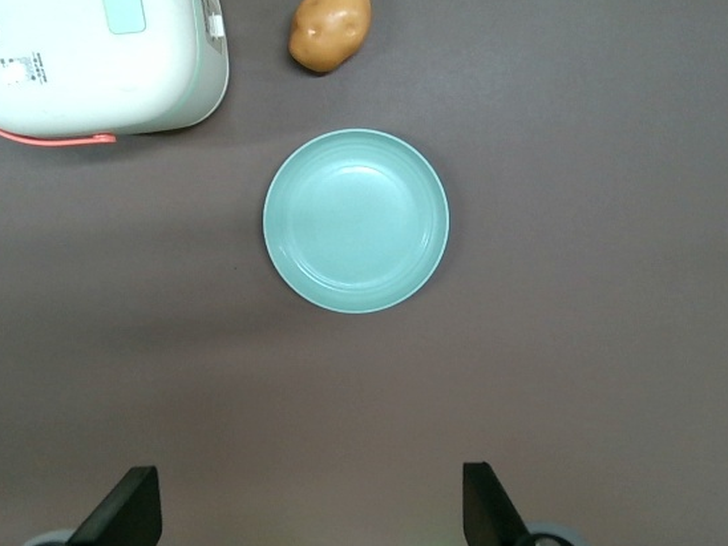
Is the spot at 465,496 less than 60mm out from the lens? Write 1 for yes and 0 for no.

0

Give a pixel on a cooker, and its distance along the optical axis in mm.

71,44, 350mm

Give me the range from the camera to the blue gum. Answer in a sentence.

I don't see a blue gum.

